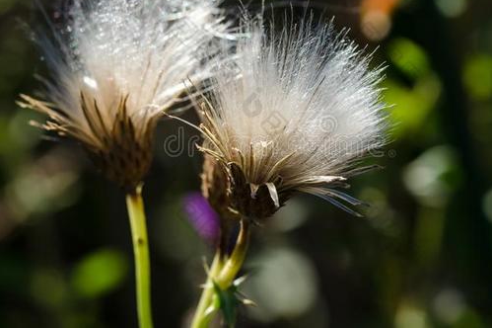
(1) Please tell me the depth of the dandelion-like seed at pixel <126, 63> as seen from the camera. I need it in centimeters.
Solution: In camera coordinates, the dandelion-like seed at pixel <126, 63> has a depth of 20.9 cm.
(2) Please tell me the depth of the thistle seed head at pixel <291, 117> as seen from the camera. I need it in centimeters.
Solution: In camera coordinates, the thistle seed head at pixel <291, 117> has a depth of 18.8 cm.
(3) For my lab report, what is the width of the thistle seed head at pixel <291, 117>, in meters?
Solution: The physical width of the thistle seed head at pixel <291, 117> comes out to 0.027 m.
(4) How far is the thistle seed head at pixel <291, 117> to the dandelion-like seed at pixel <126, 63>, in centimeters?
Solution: A straight line from the thistle seed head at pixel <291, 117> to the dandelion-like seed at pixel <126, 63> would be 3.3 cm long.
